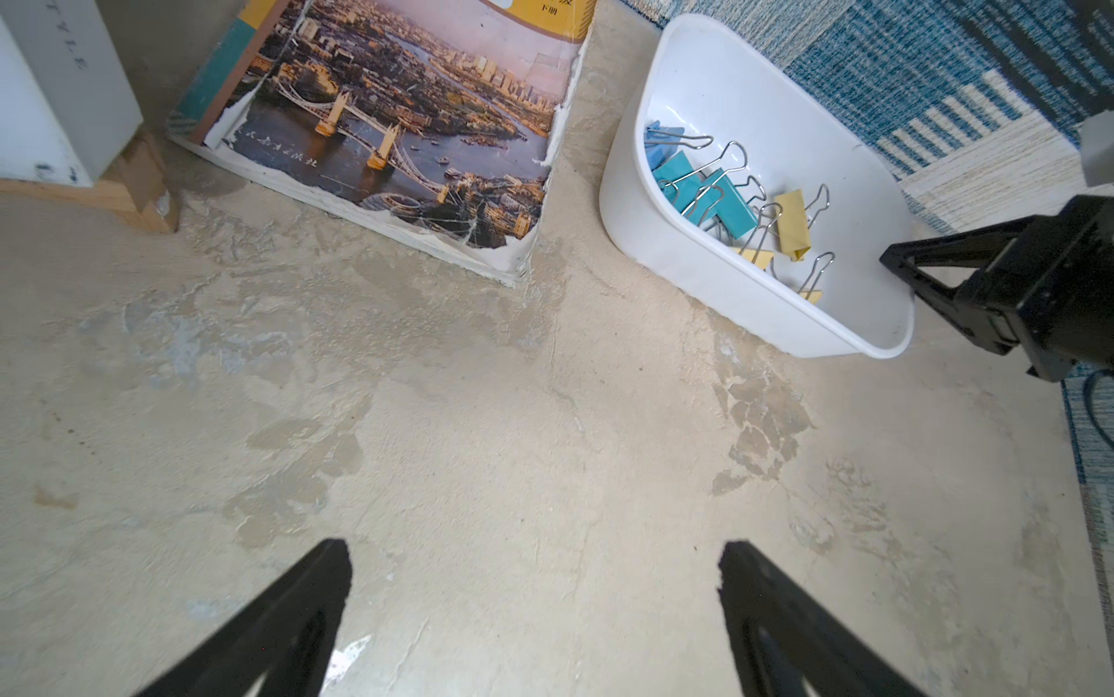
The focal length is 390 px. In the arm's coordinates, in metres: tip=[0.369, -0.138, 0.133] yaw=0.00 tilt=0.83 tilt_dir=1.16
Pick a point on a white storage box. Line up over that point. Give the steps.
White storage box: pixel (717, 90)
Going straight down, the gripper lands at: (447, 507)
Error right in the image ~ 0.168 m
Error up in the image ~ 0.262 m
Image right, in the arm's axes = (cos(yaw), sin(yaw)) = (cos(0.00), sin(0.00)) = (1.000, 0.000)
Image up, in the arm's axes = (-sin(yaw), cos(yaw)) = (0.000, 1.000)
Move = error right * image right + error up * image up = 0.168 * (1.000, 0.000) + 0.262 * (0.000, 1.000) = (0.168, 0.262) m
New position = tip + move = (0.369, -0.138) + (0.168, 0.262) = (0.537, 0.124) m
Distance to move = sqrt(0.168**2 + 0.262**2) = 0.311 m
Already lined up (within 0.02 m)? 0.311 >= 0.02, so no
